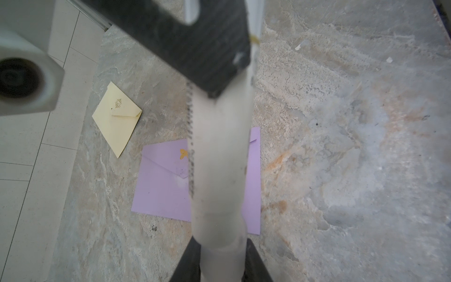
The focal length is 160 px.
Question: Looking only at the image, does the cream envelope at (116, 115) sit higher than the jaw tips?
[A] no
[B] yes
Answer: [B] yes

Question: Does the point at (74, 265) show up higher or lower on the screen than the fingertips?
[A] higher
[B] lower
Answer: [B] lower

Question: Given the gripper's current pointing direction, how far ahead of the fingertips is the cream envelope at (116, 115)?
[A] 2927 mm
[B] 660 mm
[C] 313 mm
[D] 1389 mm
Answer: [C] 313 mm

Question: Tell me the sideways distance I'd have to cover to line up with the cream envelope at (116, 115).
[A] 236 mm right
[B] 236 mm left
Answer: [B] 236 mm left

